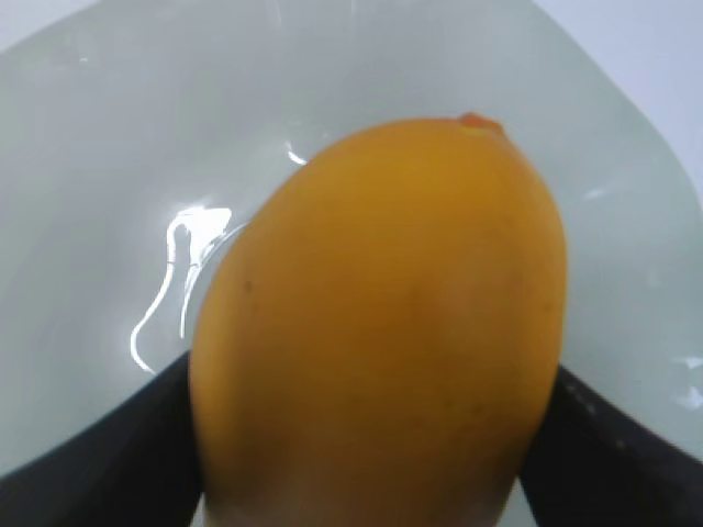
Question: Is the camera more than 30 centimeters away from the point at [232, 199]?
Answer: No.

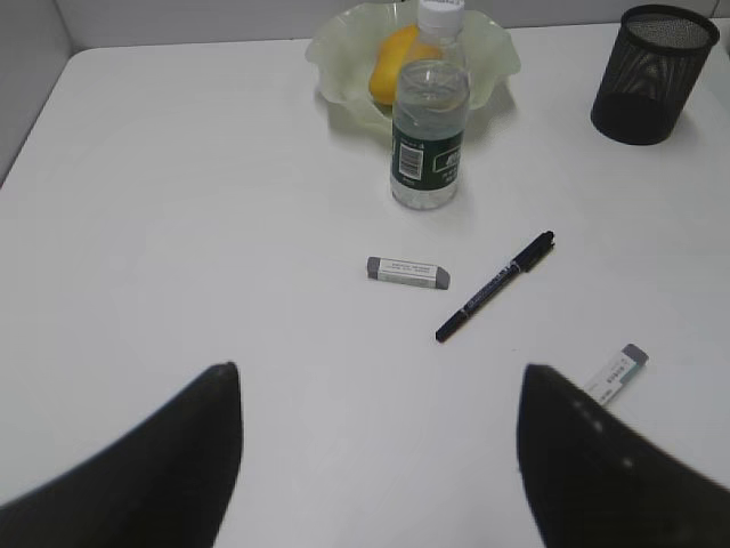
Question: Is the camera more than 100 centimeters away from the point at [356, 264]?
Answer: No.

